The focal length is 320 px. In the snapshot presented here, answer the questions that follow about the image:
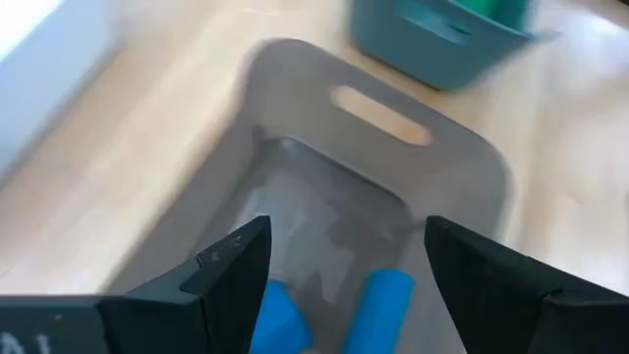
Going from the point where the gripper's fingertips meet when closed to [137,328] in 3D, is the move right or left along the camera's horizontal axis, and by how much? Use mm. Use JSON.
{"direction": "left", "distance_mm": 34}

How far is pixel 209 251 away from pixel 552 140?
300 mm

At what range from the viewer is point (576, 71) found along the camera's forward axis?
0.304 m

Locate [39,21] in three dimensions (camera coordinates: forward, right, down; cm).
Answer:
(16.0, -14.0, -8.0)

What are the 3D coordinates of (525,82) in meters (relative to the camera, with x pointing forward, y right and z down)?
(0.286, 0.189, -0.089)

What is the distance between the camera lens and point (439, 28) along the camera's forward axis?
20.8cm

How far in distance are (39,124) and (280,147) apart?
14.4 centimetres

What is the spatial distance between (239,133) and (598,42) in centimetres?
37.5

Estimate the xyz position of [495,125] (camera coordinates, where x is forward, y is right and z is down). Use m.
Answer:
(0.263, 0.149, -0.045)

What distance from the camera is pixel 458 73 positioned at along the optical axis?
0.776 ft

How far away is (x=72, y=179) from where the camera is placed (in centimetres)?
19.0

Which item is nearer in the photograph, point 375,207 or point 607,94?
point 375,207

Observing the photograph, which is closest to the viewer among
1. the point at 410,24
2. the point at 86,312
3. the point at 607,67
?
the point at 86,312

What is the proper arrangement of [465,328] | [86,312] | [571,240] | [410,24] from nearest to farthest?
1. [86,312]
2. [465,328]
3. [410,24]
4. [571,240]

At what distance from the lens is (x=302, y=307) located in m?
0.188

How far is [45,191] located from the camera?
186mm

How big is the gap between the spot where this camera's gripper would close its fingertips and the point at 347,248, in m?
0.099

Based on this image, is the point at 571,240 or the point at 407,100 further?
the point at 571,240

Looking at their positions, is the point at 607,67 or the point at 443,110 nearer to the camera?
the point at 443,110

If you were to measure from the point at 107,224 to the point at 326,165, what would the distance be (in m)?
0.140

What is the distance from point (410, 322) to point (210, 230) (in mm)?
135

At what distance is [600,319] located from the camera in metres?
0.047

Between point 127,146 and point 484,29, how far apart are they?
236mm

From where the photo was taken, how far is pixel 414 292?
20.2 centimetres

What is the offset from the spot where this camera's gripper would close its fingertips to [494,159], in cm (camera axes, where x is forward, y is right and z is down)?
(4.4, 7.6, -2.9)

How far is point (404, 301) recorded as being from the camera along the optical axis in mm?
167

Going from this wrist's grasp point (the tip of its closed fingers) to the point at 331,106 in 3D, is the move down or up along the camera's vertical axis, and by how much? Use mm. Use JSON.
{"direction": "up", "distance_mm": 62}
